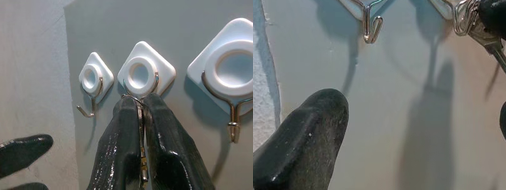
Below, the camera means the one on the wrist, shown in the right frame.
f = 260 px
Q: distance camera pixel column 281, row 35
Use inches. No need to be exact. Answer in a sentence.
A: From the viewpoint of this photo, pixel column 281, row 35 is 5 inches away.
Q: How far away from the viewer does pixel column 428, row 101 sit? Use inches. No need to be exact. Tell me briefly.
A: Pixel column 428, row 101 sits 7 inches from the camera.
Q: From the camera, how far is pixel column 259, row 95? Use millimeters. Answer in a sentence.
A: In camera coordinates, pixel column 259, row 95 has a depth of 137 millimeters.
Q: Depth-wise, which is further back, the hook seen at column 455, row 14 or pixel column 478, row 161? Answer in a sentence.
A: Between the hook seen at column 455, row 14 and pixel column 478, row 161, the more distant from the lens is pixel column 478, row 161.
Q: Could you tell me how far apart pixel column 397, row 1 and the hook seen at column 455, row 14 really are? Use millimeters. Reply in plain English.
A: Straight-line distance, pixel column 397, row 1 to the hook seen at column 455, row 14: 41 millimeters.
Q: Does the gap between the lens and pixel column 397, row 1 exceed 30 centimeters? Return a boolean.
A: false
